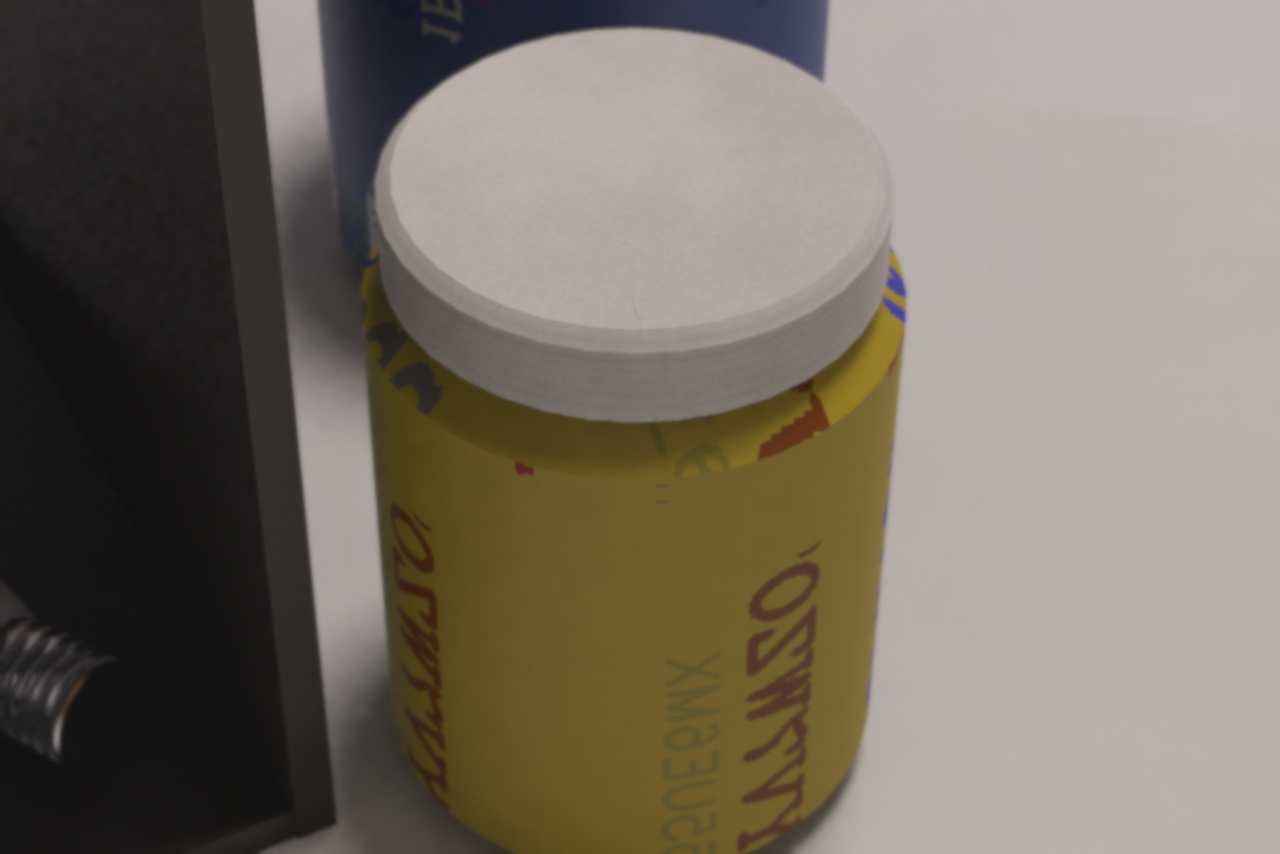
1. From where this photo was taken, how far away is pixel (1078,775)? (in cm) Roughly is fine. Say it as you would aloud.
forty-two centimetres
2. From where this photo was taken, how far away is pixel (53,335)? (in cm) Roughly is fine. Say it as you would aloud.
forty-six centimetres
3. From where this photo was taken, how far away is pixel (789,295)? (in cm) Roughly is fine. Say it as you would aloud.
thirty-four centimetres
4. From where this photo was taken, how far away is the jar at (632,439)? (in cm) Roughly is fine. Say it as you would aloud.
thirty-four centimetres
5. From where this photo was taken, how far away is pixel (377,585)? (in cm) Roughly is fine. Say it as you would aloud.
forty-five centimetres
